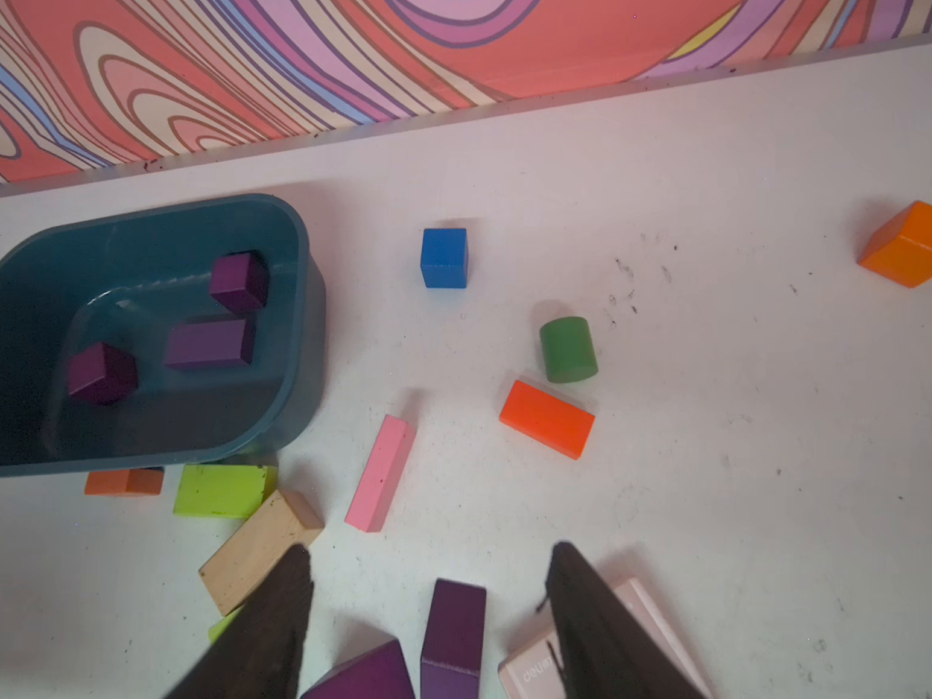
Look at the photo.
I'm trying to figure out the layout here. Is the purple bar seen at (203, 345) on the left or the right of the pink bar seen at (396, 433) in the photo?
left
Relative position in the image: is the teal storage bin seen at (111, 280) right or left of the pink bar seen at (396, 433)?
left
Against the pink bar seen at (396, 433), is the teal storage bin seen at (111, 280) down or up in the picture?
up
